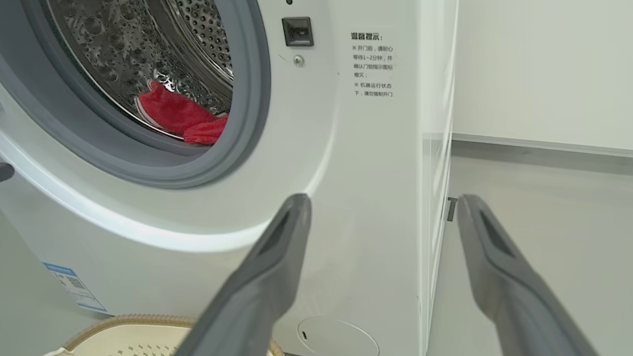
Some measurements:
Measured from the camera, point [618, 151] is 74 cm away.
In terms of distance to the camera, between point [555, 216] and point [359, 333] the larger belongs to point [555, 216].
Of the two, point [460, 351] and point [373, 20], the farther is point [460, 351].
